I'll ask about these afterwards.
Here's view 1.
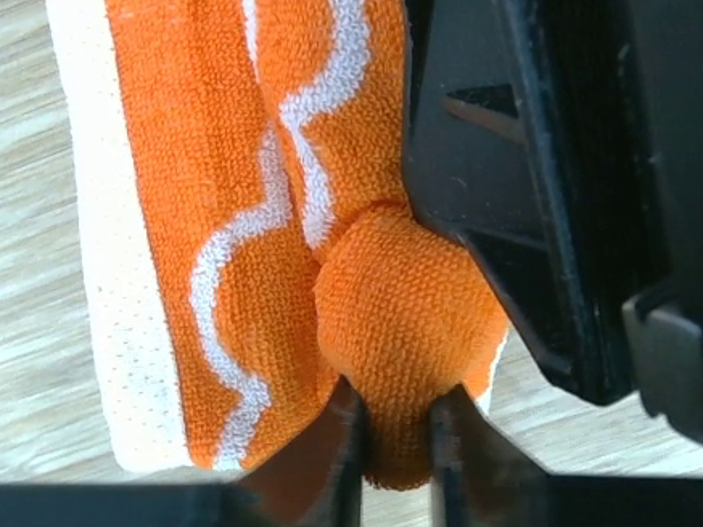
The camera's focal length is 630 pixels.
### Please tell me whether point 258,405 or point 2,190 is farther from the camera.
point 2,190

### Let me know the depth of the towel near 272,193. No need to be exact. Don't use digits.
fourteen centimetres

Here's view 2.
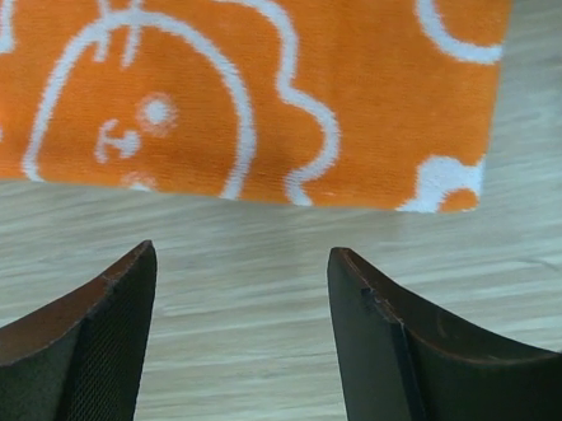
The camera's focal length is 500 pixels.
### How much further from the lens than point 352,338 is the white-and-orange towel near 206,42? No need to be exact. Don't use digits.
seven centimetres

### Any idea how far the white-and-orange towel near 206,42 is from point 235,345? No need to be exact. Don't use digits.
fourteen centimetres

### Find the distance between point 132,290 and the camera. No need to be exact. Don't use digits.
twelve centimetres

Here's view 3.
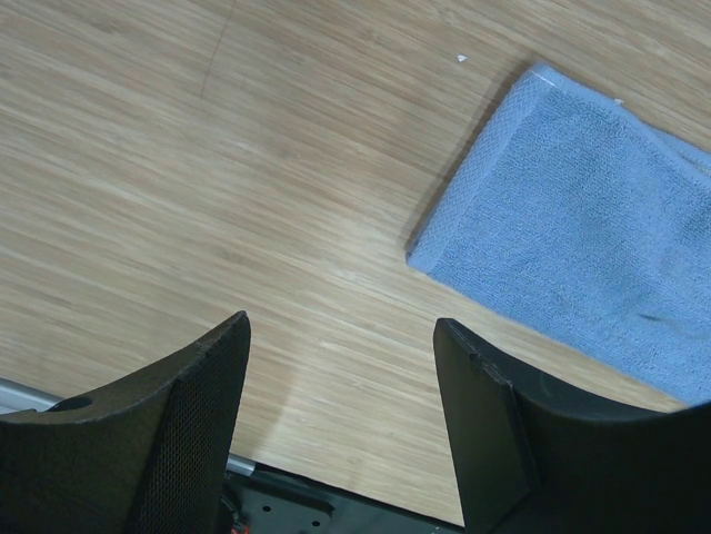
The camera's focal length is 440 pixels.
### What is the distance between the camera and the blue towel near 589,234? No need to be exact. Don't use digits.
twenty-four centimetres

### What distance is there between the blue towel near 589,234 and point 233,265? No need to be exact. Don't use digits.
twenty centimetres

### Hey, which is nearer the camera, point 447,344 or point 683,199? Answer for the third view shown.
point 447,344

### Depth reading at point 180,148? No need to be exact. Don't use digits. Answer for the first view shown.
fifteen centimetres

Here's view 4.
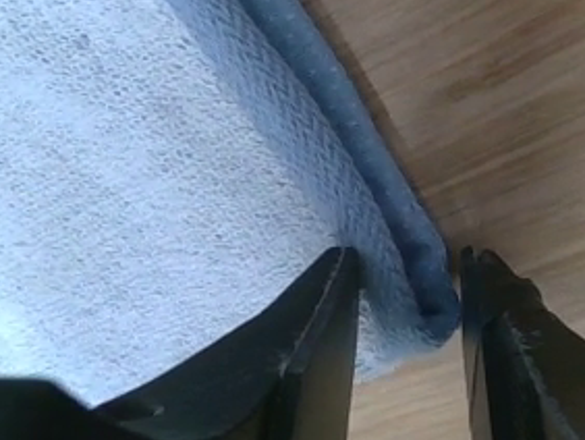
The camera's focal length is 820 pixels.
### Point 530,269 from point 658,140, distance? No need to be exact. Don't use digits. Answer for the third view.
nine centimetres

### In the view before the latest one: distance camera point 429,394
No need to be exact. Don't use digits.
twenty-nine centimetres

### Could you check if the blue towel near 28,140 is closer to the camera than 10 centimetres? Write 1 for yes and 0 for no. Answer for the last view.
0

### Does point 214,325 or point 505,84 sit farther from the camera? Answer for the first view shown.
point 214,325

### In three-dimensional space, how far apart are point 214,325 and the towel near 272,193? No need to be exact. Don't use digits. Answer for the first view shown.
three centimetres

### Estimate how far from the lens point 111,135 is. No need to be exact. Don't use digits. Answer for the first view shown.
fifteen centimetres

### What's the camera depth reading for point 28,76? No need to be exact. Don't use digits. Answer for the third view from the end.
twenty centimetres

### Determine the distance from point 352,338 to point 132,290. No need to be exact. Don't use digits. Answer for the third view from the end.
five centimetres

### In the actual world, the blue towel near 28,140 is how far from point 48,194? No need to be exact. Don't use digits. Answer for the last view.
one centimetre

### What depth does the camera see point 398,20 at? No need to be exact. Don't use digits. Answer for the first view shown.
twelve centimetres

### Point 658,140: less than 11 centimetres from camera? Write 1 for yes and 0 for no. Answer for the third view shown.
0

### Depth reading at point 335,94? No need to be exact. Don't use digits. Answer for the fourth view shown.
fourteen centimetres

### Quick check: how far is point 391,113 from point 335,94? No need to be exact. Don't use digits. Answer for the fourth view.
one centimetre

